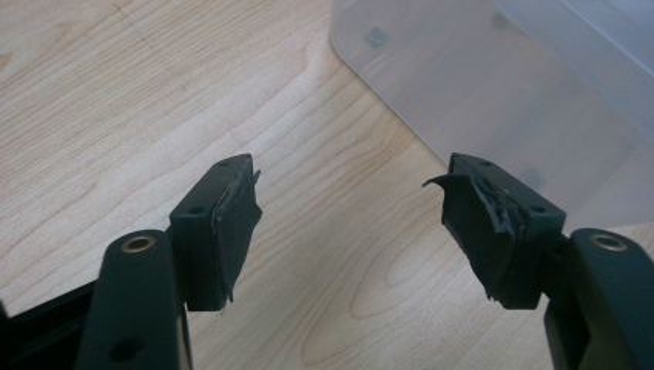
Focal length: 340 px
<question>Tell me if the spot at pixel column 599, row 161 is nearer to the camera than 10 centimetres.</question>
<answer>no</answer>
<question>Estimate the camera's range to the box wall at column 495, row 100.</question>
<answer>19.2 centimetres</answer>
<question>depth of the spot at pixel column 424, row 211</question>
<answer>17.1 centimetres</answer>
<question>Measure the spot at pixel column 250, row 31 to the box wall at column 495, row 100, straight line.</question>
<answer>14.8 centimetres</answer>
